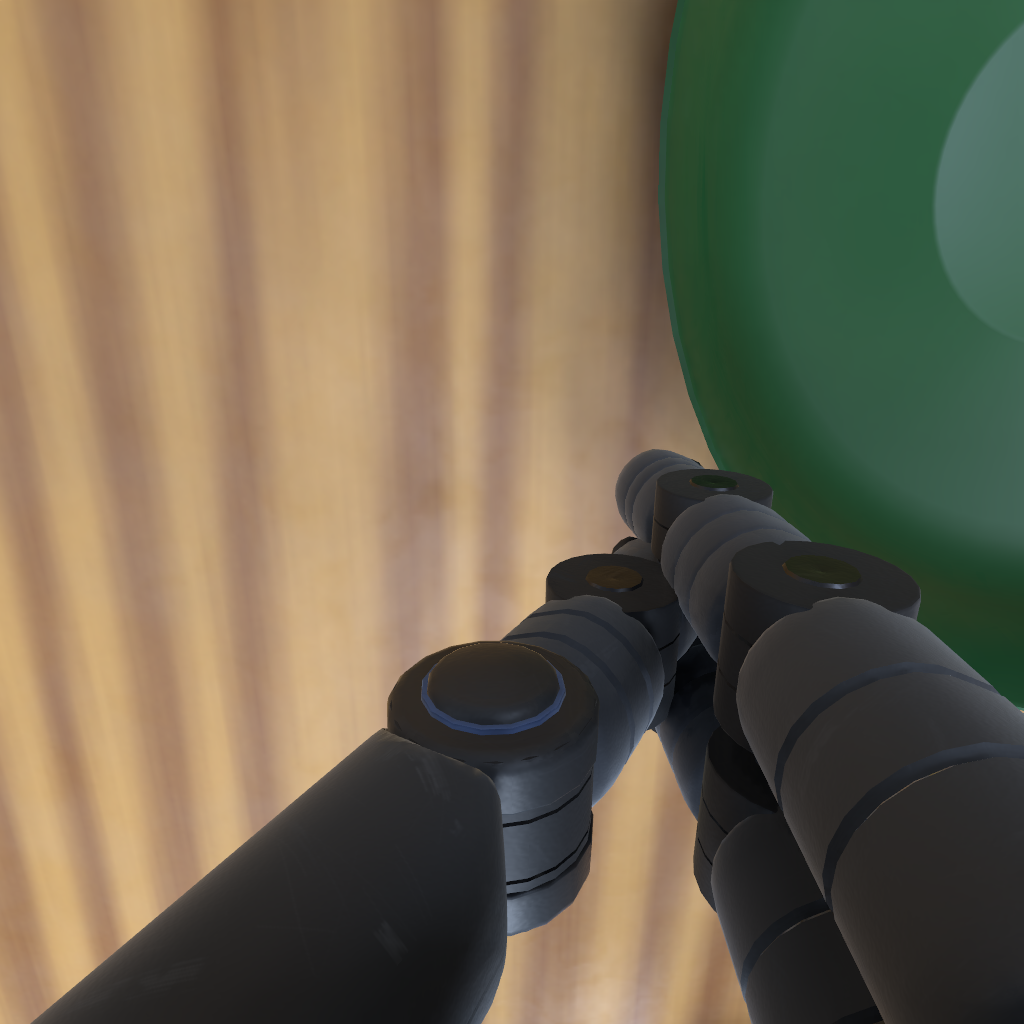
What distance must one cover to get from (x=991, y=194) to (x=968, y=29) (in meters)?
0.052

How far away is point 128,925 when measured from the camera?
369 mm

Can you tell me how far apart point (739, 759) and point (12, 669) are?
1.114 ft

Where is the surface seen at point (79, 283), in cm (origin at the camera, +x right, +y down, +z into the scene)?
(-16.2, -8.5, 25.9)

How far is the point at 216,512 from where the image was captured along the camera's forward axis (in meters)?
0.290

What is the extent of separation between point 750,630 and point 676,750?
0.039 metres

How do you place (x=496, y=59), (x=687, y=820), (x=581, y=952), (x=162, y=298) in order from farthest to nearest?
(x=581, y=952) → (x=687, y=820) → (x=162, y=298) → (x=496, y=59)

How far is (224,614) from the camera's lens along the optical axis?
306 millimetres

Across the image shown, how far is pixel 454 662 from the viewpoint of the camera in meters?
0.088

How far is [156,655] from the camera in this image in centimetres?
31.3

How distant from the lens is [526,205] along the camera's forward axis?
250mm

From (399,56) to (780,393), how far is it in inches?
6.84

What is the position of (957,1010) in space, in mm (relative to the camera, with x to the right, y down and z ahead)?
(29, 32, 45)

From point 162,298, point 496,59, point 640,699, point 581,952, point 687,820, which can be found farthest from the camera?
point 581,952

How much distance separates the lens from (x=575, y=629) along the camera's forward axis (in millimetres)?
104

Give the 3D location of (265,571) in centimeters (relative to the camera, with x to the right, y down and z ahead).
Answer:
(-10.6, 2.6, 29.9)

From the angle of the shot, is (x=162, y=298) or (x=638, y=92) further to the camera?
(x=162, y=298)

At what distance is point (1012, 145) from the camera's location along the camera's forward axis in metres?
0.236

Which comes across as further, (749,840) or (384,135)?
(384,135)

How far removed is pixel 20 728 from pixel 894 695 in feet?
1.260

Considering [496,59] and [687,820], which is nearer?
[496,59]

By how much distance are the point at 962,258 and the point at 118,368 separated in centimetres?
31.7

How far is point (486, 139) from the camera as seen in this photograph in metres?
0.242
